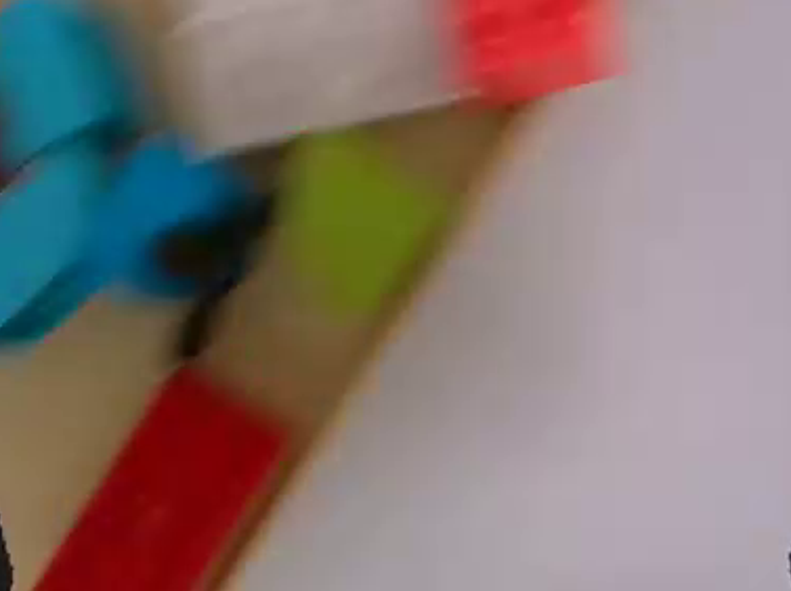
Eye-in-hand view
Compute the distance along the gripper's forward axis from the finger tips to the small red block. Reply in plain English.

Depth-wise, along the approach, the small red block lies in front of the fingers by 111 mm.

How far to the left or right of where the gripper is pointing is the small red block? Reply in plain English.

To line the gripper up with the small red block, it needs to move 28 mm right.

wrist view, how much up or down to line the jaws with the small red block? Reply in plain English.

In tool coordinates, the vertical delta from the gripper's pointing axis to the small red block is 38 mm up.

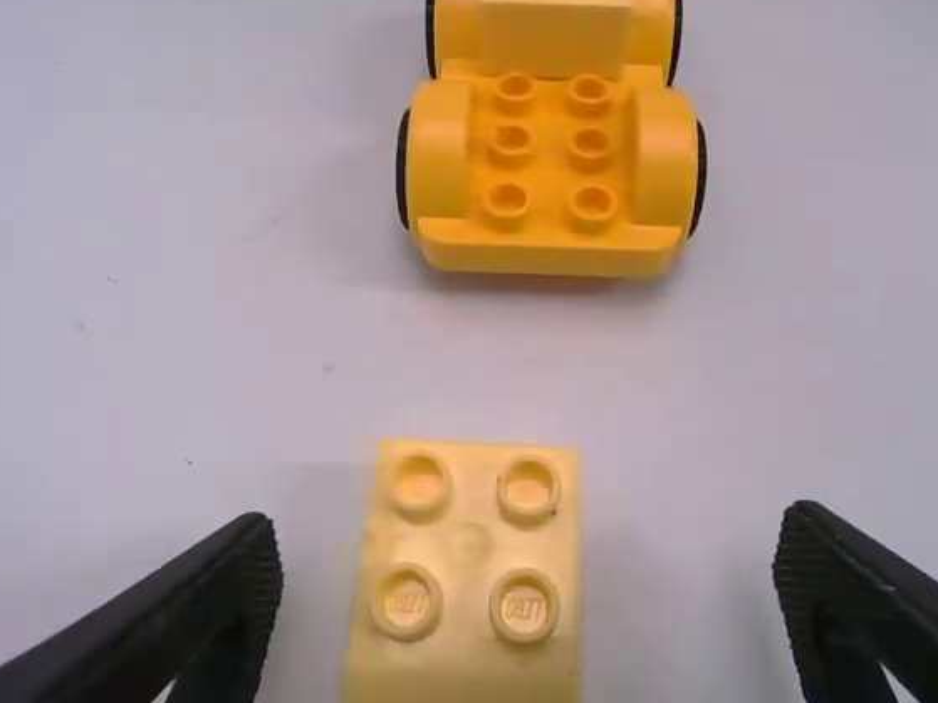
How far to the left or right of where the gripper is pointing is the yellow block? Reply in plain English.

To line the gripper up with the yellow block, it needs to move 9 mm left.

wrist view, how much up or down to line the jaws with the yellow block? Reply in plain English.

In tool coordinates, the vertical delta from the gripper's pointing axis to the yellow block is 2 mm down.

